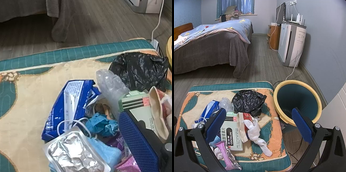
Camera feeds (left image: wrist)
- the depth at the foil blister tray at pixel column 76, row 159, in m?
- around 0.230m
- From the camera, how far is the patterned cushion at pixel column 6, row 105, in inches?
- around 13.1in
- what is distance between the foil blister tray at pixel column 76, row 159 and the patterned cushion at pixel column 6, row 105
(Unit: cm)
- around 20.5cm
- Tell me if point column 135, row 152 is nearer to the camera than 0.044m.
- no
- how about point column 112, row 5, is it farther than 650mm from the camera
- yes
